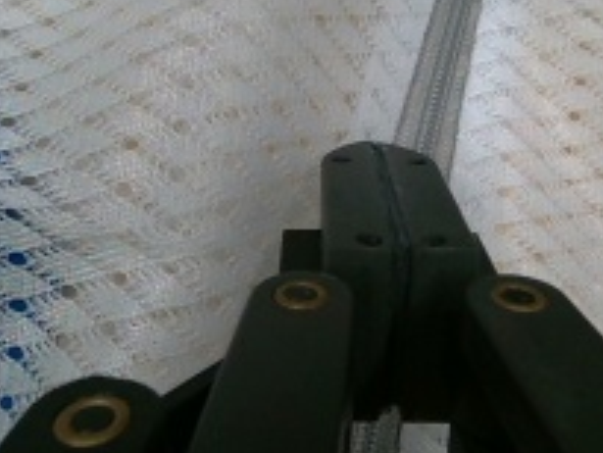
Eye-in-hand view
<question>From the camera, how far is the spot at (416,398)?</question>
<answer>80 millimetres.</answer>
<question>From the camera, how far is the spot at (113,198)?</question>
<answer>112 millimetres.</answer>
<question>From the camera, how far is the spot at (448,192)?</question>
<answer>89 millimetres.</answer>
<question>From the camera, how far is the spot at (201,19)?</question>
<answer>120 millimetres.</answer>
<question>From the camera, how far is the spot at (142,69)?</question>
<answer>118 millimetres.</answer>
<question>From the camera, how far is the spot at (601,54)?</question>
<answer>121 millimetres.</answer>
